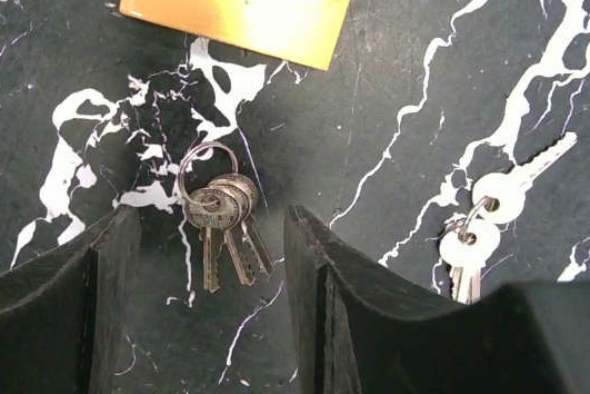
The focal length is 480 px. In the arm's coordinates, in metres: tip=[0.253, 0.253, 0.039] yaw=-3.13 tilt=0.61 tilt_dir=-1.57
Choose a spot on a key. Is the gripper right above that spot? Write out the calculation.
Key: pixel (218, 215)
Going straight down, the gripper lands at: (210, 192)
Gap right in the picture ≈ 0.003 m
Gap up in the picture ≈ -0.009 m
Picture right, in the arm's axes = (cos(yaw), sin(yaw)) = (cos(-3.13), sin(-3.13)) = (-1.000, -0.012)
Picture up, in the arm's axes = (-sin(yaw), cos(yaw)) = (0.012, -1.000)
Move = gap right * picture right + gap up * picture up = 0.003 * (-1.000, -0.012) + (-0.009) * (0.012, -1.000) = (-0.003, 0.009) m
Target = tip + move = (0.253, 0.253) + (-0.003, 0.009) = (0.250, 0.262) m
Length of the move = sqrt((-0.003)^2 + 0.009^2) = 0.009 m
Lined up (within 0.02 m)? 0.009 < 0.02, so yes
